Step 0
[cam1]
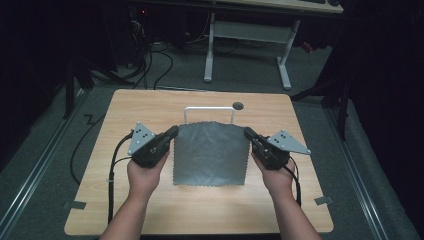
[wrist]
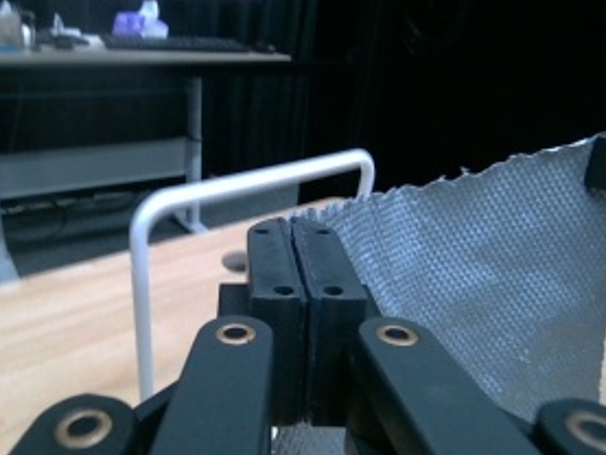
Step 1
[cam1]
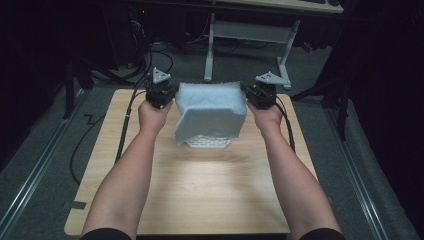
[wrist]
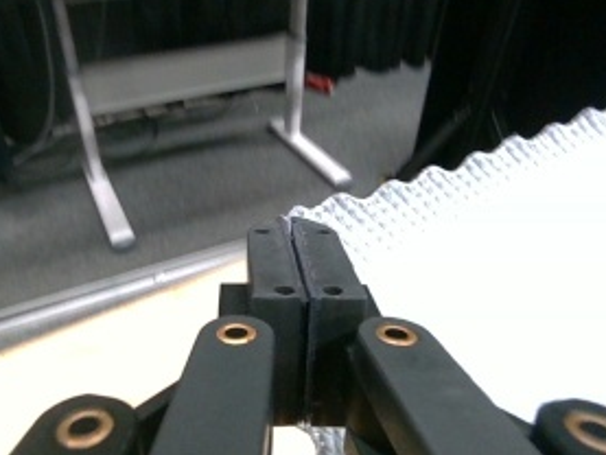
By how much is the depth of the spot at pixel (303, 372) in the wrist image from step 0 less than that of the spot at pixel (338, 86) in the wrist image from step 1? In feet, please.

7.0

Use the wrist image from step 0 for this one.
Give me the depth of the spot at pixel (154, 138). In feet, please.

6.7

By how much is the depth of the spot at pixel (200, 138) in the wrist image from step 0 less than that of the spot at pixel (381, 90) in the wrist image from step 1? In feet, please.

1.4

